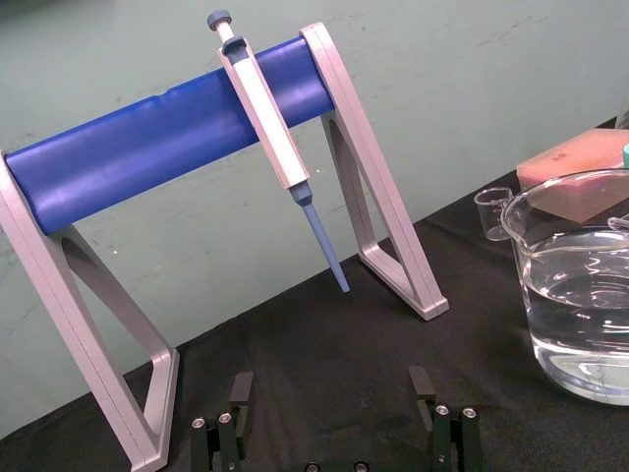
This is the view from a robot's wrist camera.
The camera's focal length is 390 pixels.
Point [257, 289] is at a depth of seventy-three centimetres.
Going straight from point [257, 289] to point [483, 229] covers forty-five centimetres.
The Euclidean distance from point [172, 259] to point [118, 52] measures thirty-two centimetres.
